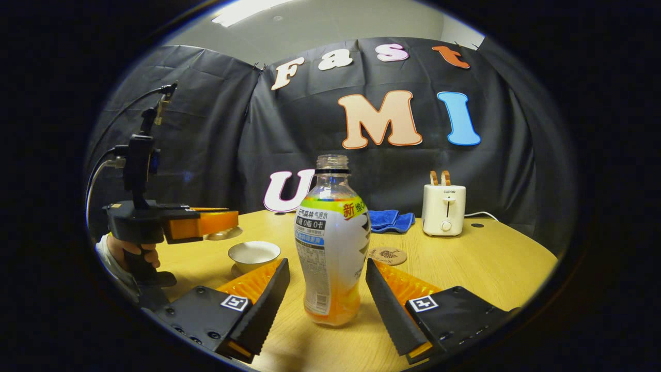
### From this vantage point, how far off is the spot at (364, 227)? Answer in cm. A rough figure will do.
The spot at (364, 227) sits about 13 cm away.

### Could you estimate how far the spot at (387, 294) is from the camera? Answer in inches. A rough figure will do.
Roughly 3 in.

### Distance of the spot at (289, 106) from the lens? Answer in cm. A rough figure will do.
Close to 92 cm.

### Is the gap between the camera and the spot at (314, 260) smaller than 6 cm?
no

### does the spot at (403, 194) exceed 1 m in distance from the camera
no

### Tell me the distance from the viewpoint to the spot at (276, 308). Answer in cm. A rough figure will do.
Maybe 9 cm.

